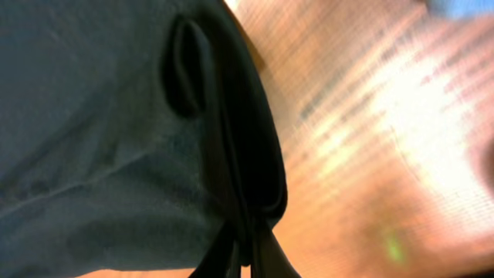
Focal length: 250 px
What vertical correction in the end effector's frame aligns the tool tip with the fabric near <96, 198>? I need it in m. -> down: 0.062 m
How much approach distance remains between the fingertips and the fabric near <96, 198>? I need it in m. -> 0.097 m
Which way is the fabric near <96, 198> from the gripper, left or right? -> left
